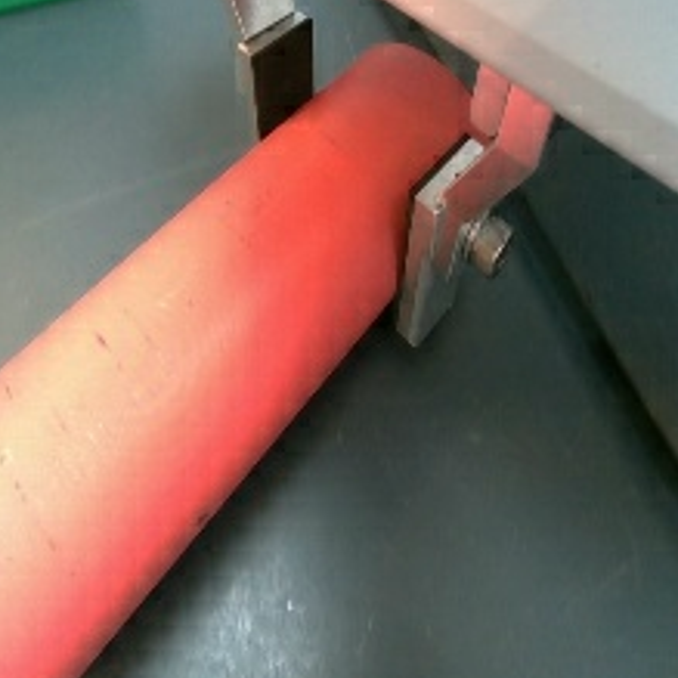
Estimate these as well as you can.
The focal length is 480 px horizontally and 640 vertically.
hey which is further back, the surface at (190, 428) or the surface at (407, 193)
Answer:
The surface at (407, 193)
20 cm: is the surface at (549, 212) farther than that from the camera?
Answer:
No
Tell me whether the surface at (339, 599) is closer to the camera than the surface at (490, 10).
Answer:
No
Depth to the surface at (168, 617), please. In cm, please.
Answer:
11.3 cm
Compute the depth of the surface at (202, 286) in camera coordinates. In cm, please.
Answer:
11.2 cm
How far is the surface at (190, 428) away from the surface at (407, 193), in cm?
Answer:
7.6 cm
